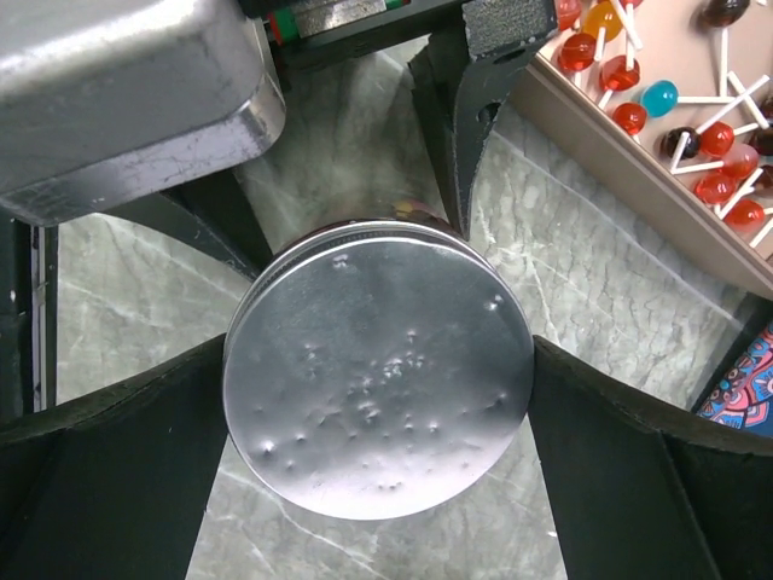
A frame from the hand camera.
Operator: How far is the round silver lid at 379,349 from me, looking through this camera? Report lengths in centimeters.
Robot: 12.0
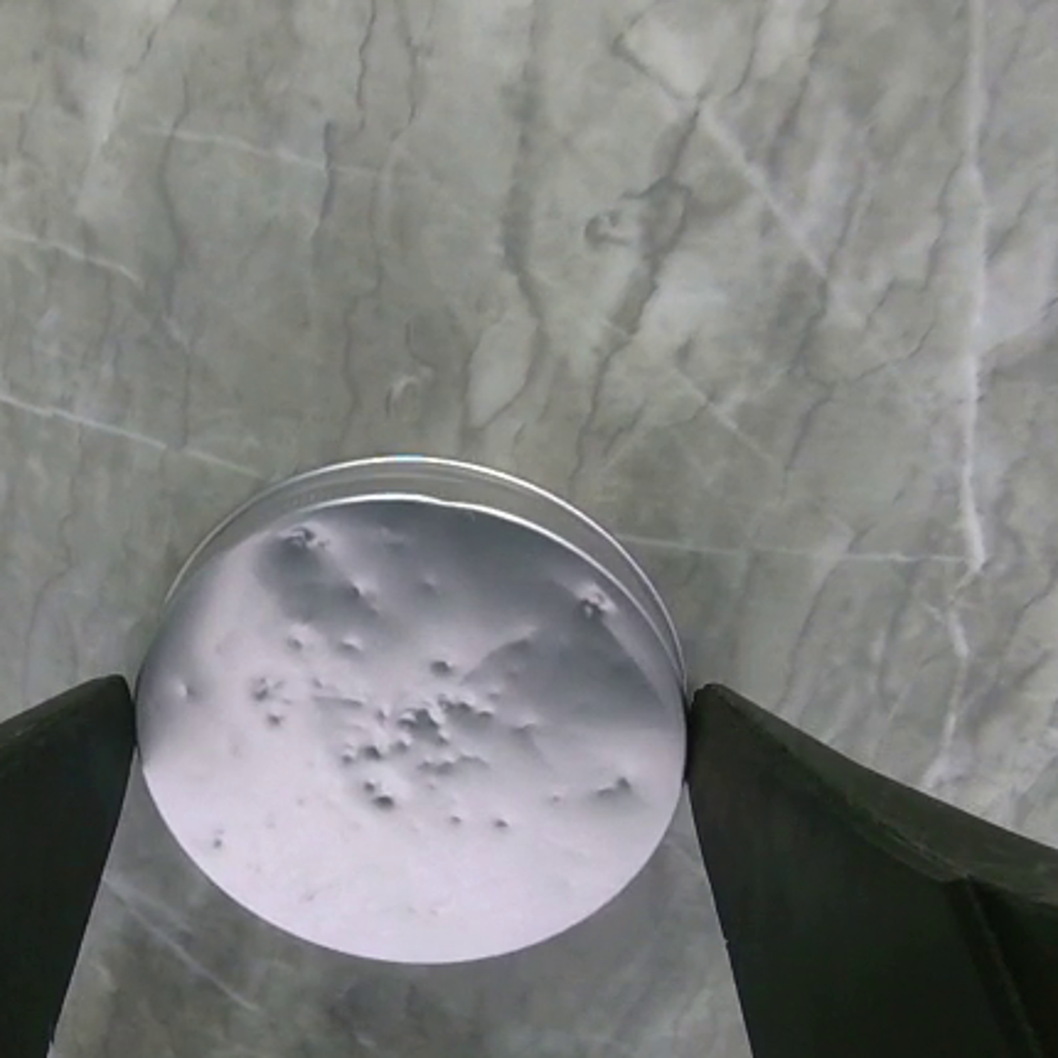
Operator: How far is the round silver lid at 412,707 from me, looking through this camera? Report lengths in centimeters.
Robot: 13.6
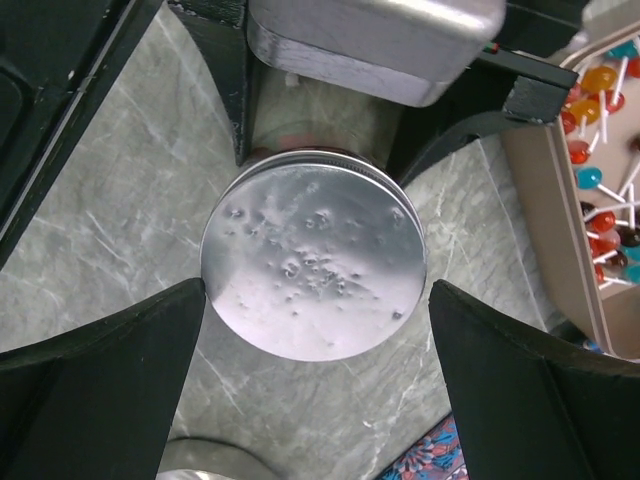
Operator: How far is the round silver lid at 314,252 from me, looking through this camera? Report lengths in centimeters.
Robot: 13.9
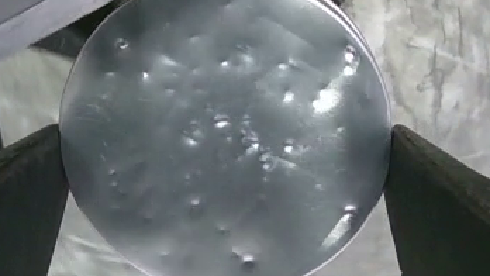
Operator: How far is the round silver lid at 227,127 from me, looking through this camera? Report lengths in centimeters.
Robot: 13.4
